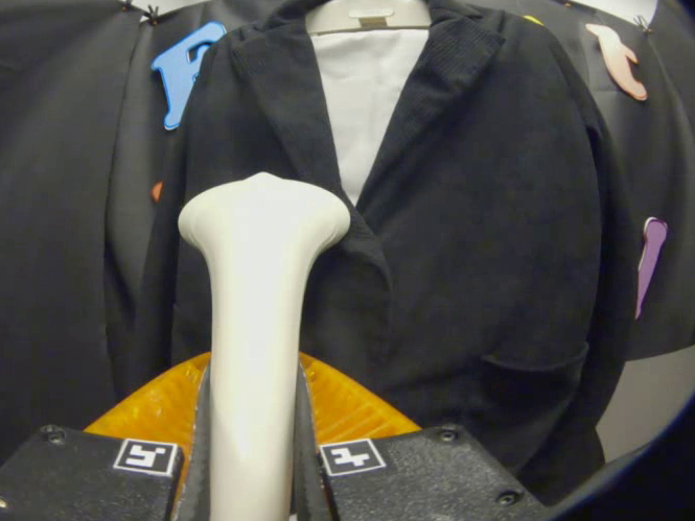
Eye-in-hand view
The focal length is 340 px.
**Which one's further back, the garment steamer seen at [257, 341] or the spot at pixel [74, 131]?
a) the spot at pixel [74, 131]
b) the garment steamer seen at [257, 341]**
a

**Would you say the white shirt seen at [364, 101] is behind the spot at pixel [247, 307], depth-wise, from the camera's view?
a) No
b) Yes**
b

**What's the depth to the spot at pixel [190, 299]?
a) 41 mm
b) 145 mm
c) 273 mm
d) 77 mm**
c

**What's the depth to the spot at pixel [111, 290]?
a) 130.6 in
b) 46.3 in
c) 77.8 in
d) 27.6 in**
d

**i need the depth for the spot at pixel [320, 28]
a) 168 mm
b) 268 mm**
b

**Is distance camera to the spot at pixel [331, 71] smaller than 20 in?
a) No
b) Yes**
b

